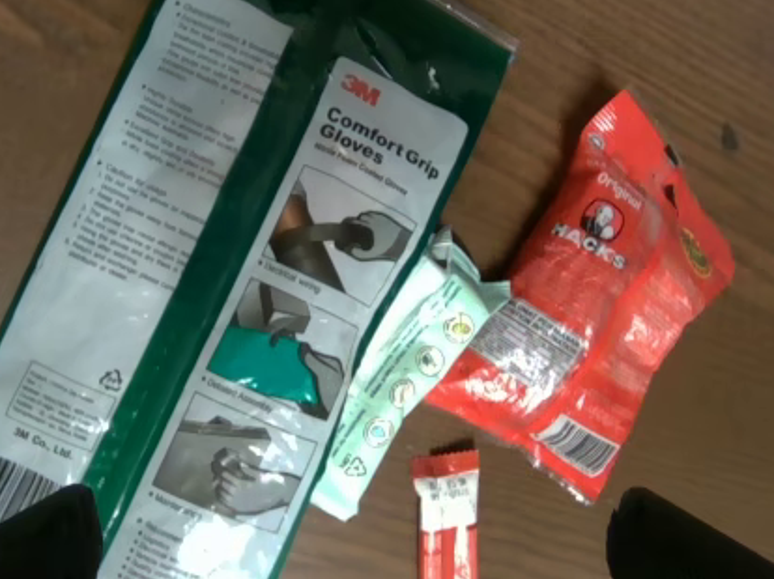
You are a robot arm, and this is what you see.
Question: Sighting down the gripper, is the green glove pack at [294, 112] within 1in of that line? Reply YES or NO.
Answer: NO

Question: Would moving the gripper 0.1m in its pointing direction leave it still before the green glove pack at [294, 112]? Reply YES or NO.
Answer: YES

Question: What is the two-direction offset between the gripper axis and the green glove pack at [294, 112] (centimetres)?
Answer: 2.1cm to the left, 3.7cm up

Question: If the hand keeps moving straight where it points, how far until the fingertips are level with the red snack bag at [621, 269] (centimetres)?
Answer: about 17.2cm

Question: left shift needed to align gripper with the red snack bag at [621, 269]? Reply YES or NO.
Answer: NO

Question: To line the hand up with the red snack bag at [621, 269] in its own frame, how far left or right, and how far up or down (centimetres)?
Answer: 11.8cm to the right, 2.8cm down

